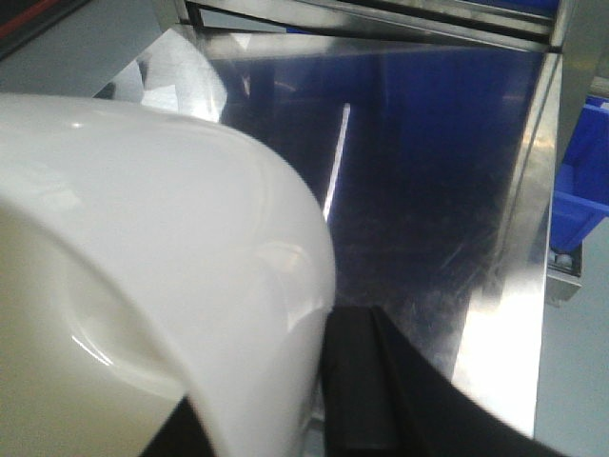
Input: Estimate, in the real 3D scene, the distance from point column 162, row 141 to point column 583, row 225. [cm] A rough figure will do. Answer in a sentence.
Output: The distance separating point column 162, row 141 and point column 583, row 225 is roughly 119cm.
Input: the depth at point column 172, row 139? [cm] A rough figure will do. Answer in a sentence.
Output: Measured from the camera, point column 172, row 139 is 10cm away.
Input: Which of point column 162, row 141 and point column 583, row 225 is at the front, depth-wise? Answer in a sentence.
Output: Between point column 162, row 141 and point column 583, row 225, the lens is nearest to point column 162, row 141.
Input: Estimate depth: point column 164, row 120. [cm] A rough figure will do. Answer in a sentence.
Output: Point column 164, row 120 sits 11cm from the camera.
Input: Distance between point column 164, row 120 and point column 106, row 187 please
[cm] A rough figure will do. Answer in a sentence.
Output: The distance from point column 164, row 120 to point column 106, row 187 is 3cm.
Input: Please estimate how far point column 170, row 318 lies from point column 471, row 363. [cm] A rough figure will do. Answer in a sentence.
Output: The distance separating point column 170, row 318 and point column 471, row 363 is roughly 30cm.
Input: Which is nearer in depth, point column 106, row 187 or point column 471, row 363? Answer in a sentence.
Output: Depth-wise, of point column 106, row 187 and point column 471, row 363, the nearer is point column 106, row 187.
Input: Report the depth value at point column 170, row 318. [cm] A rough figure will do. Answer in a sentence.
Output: Point column 170, row 318 has a depth from the camera of 7cm.
